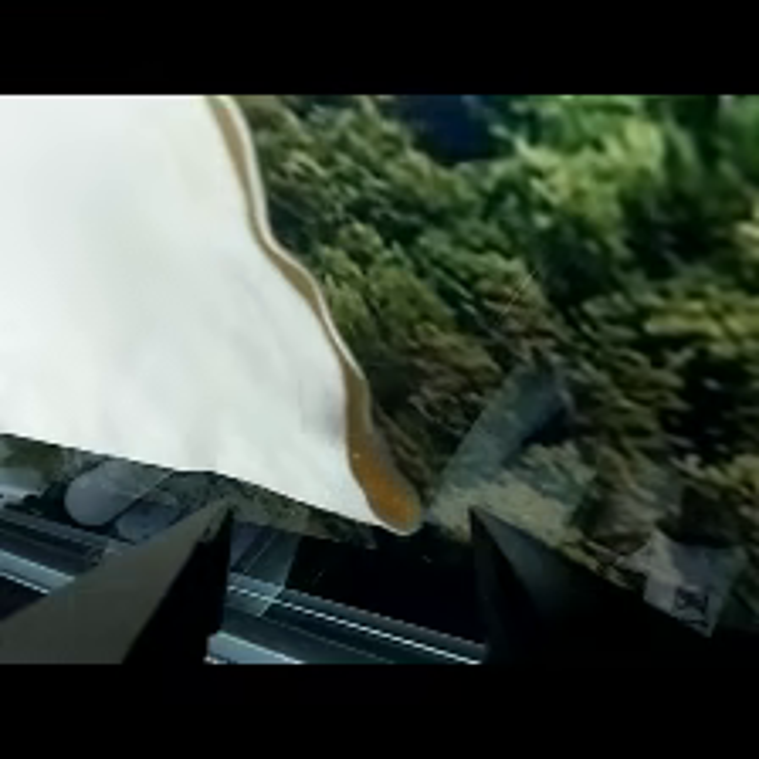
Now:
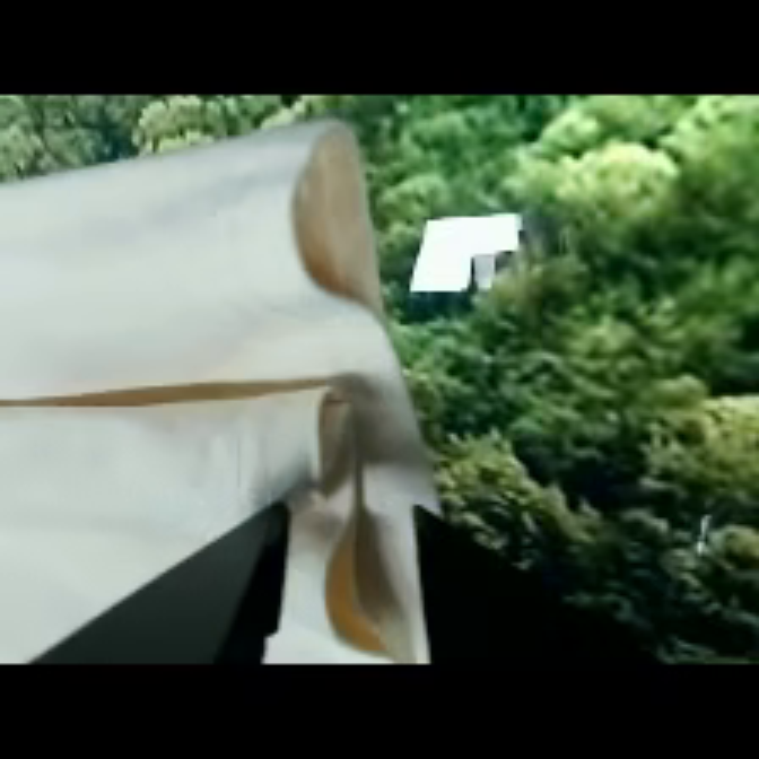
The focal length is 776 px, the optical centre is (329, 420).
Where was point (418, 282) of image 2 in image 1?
out of view
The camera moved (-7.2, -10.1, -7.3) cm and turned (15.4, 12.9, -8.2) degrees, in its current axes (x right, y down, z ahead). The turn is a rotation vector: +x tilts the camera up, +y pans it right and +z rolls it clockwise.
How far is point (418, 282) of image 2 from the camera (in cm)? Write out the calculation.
Same point in image 1: out of view, so can't triangulate
Estimated depth ≈ 18.4 cm
